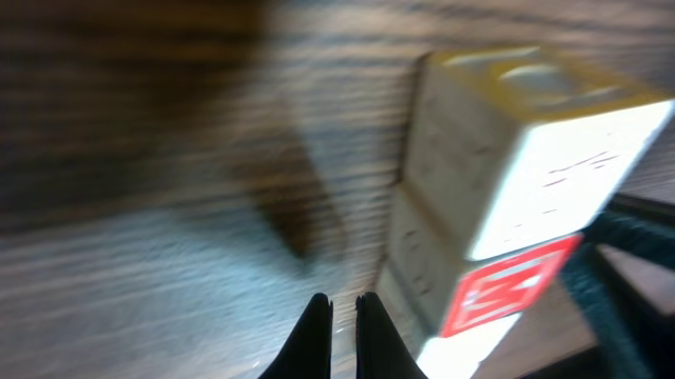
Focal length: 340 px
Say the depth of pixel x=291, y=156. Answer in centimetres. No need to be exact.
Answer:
7
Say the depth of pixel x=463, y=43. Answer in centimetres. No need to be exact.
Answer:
7
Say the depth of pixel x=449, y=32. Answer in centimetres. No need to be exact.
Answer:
7
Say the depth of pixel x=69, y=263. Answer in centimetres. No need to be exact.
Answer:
7
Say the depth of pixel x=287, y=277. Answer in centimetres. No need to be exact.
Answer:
10
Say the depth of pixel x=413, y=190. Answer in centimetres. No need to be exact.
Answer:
8
